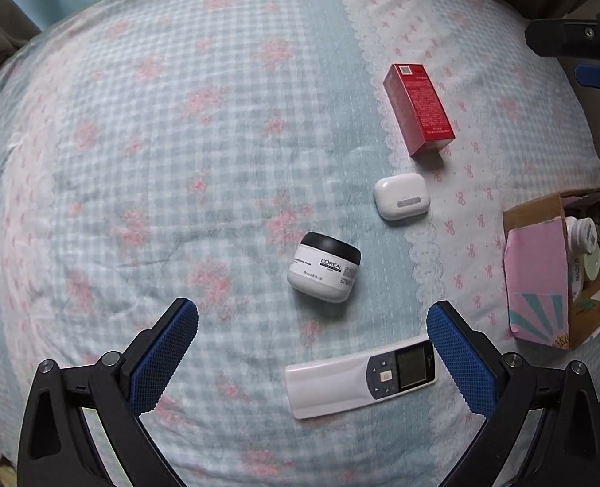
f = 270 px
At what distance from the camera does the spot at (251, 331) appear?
approximately 24.6cm
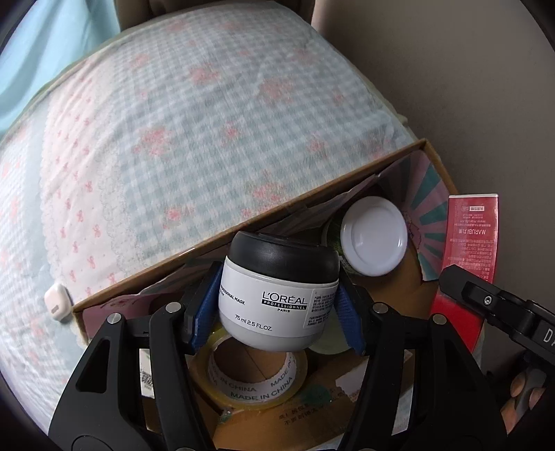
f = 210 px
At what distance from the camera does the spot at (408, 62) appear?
approximately 33.0cm
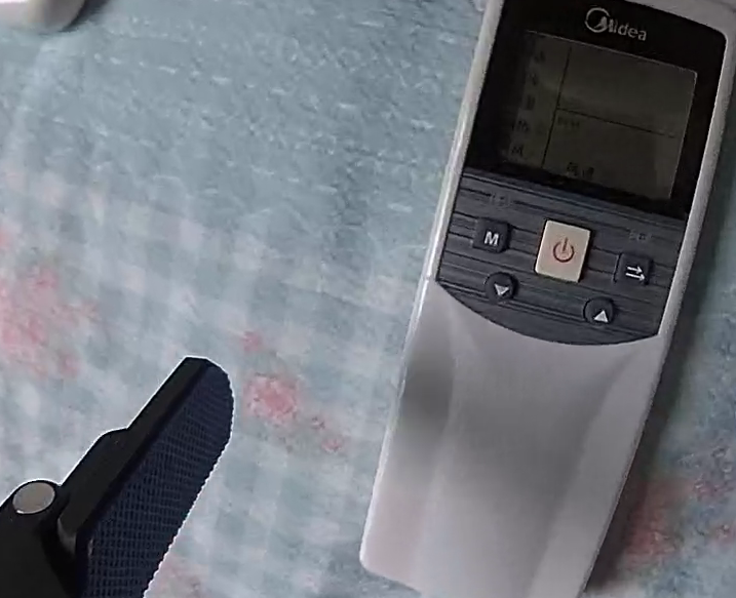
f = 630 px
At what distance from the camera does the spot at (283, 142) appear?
approximately 15.8cm
